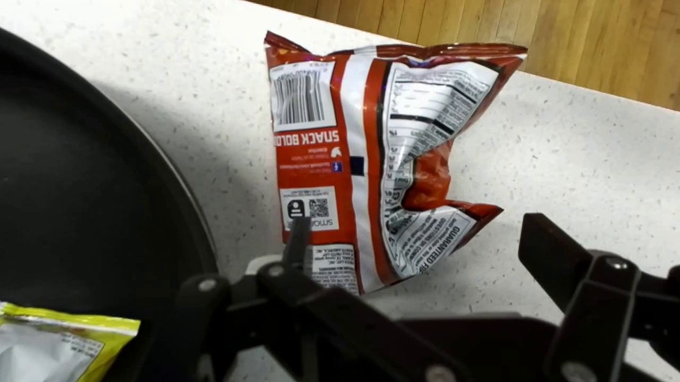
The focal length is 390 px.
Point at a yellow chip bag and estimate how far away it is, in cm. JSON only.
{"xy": [60, 346], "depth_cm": 19.3}
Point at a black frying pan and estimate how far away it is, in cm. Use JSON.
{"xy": [104, 235], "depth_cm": 21.4}
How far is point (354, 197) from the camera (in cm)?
19.3
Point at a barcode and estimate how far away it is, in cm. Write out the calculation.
Pixel: (296, 85)
Edge pixels: (295, 72), (300, 122)
Span in the image = sqrt((300 - 295)**2 + (122 - 72)**2) = 50 px
True span ~ 2.6 cm
Distance from the camera = focal length * true span / span in the image = 390 * 2.6 / 50 = 20.3 cm
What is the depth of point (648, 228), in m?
0.28
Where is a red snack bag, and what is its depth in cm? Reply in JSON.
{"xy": [374, 104], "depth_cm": 17.5}
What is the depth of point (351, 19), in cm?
108.3
